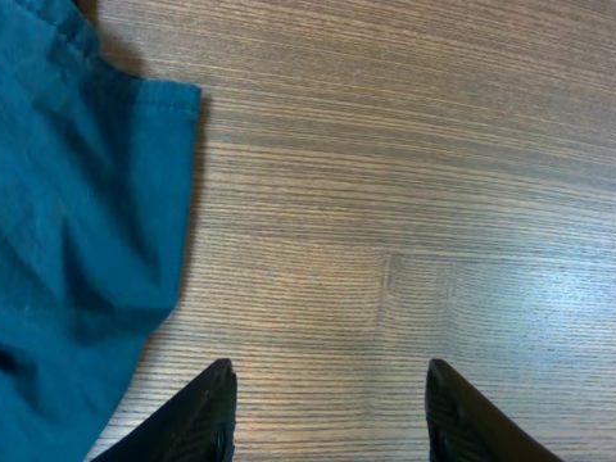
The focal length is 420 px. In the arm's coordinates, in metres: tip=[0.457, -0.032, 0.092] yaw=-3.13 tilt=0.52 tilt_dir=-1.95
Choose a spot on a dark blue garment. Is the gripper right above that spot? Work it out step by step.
Dark blue garment: pixel (58, 136)
Where the gripper would land: (284, 306)
Error right in the picture ≈ -0.085 m
Error up in the picture ≈ 0.068 m
Picture right, in the arm's axes = (cos(yaw), sin(yaw)) = (cos(-3.13), sin(-3.13)) = (-1.000, -0.012)
Picture up, in the arm's axes = (-sin(yaw), cos(yaw)) = (0.012, -1.000)
Move = error right × picture right + error up × picture up = -0.085 × (-1.000, -0.012) + 0.068 × (0.012, -1.000) = (0.086, -0.067) m
Target = tip + move = (0.457, -0.032) + (0.086, -0.067) = (0.543, -0.099) m
Distance to move = √(0.086² + (-0.067)²) = 0.109 m
Lined up (within 0.02 m)? 0.109 ≥ 0.02, so no
